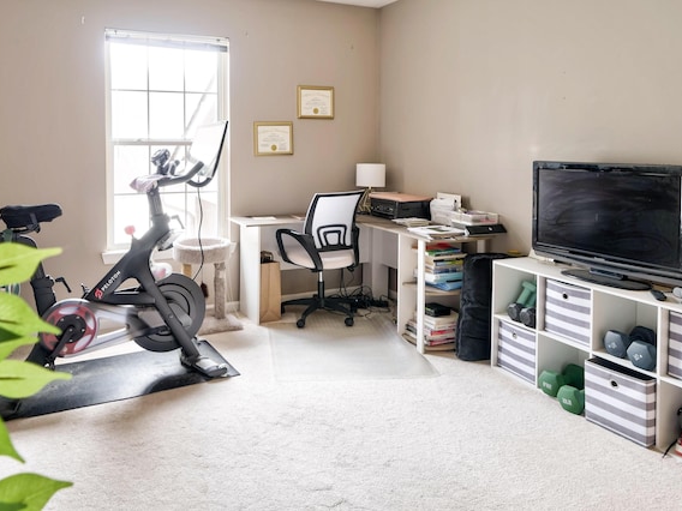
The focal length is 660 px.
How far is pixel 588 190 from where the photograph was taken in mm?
3469

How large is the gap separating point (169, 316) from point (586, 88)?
2709 millimetres

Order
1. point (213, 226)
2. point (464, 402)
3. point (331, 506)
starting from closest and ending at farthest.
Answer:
point (331, 506)
point (464, 402)
point (213, 226)

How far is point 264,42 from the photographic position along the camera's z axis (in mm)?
5167

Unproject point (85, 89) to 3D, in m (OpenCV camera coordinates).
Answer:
(-1.77, -1.15, 4.55)

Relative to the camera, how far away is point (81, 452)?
9.61ft

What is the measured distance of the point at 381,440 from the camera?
3072 mm

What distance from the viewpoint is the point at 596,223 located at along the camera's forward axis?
136 inches

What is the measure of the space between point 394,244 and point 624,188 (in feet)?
7.87

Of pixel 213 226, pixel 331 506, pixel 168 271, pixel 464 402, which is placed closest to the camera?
pixel 331 506

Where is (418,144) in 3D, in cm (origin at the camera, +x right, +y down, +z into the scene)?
(61, -88, 523)

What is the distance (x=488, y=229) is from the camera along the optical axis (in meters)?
4.36

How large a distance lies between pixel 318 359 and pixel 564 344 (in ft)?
4.86

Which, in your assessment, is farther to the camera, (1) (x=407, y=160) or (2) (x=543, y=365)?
(1) (x=407, y=160)

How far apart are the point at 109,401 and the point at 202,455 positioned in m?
0.85

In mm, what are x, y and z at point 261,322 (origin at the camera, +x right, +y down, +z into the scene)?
(-606, 505, 4999)

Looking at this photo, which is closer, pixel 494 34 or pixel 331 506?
pixel 331 506

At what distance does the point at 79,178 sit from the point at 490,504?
11.5 feet

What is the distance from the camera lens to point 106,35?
4.58 m

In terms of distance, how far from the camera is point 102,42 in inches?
180

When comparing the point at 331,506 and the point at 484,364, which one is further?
the point at 484,364

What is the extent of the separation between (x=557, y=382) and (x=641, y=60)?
1714mm

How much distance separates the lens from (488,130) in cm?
449
